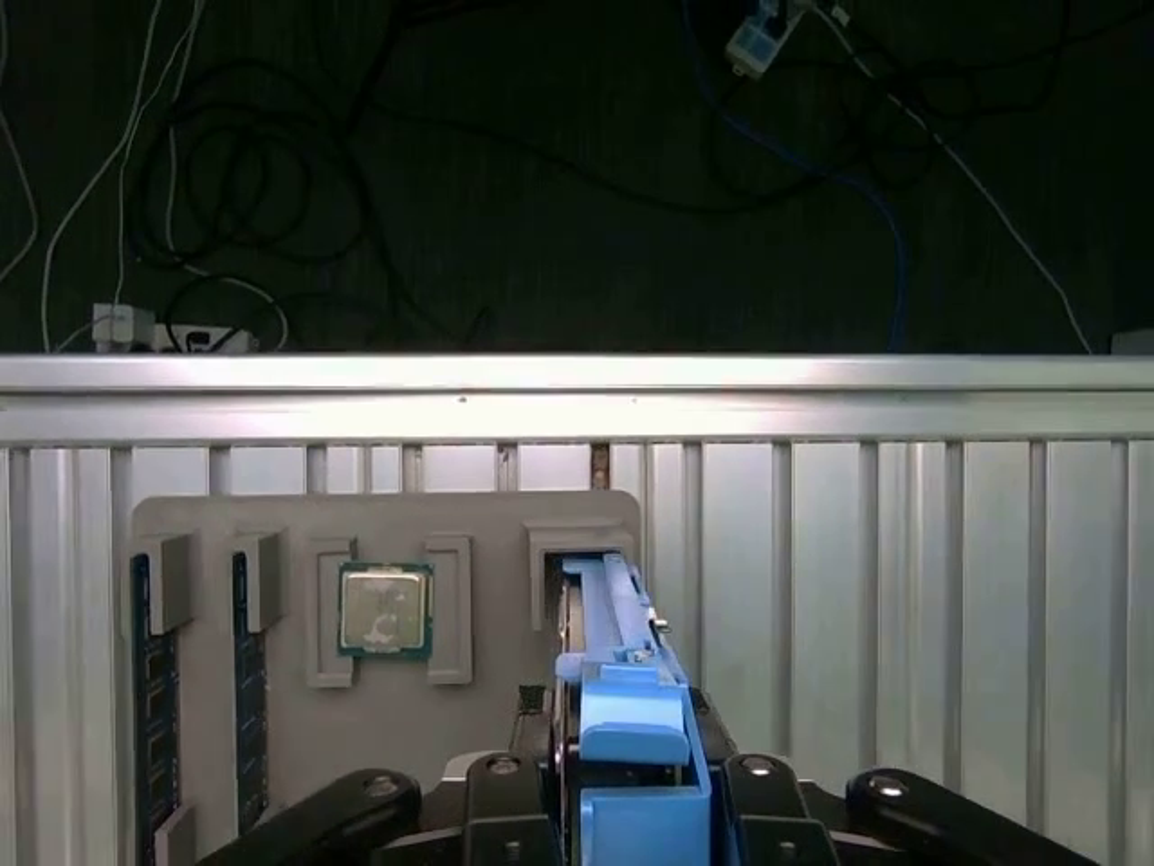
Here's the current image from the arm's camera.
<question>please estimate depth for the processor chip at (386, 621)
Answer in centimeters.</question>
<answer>27.9 cm</answer>
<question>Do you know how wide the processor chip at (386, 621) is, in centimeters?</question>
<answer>3.4 cm</answer>
